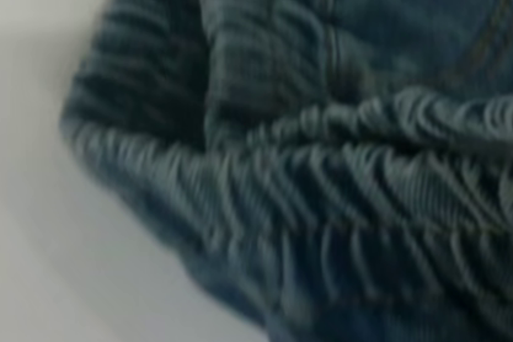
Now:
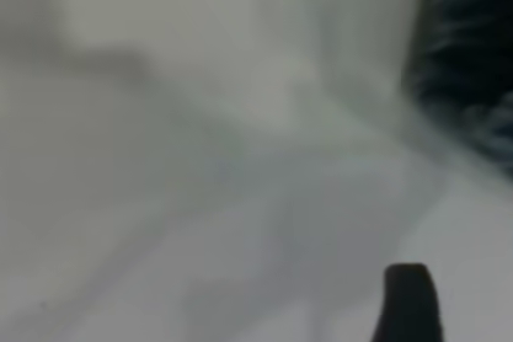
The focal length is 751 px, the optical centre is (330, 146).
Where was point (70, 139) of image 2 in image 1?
out of view
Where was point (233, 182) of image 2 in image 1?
out of view
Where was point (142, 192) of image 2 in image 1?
out of view
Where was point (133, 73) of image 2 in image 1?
out of view
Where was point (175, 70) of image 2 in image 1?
out of view
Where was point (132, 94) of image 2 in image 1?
out of view
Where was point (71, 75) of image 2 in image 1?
out of view
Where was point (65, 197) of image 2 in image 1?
out of view
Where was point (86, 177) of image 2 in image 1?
out of view
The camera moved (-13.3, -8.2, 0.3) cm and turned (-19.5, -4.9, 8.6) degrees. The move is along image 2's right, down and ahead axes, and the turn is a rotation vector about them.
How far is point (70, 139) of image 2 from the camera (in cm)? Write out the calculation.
Match in image 1: out of view, so can't triangulate
Estimated depth ≈ 12.6 cm
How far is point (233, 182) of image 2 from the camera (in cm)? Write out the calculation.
Match in image 1: out of view, so can't triangulate
Estimated depth ≈ 13.8 cm
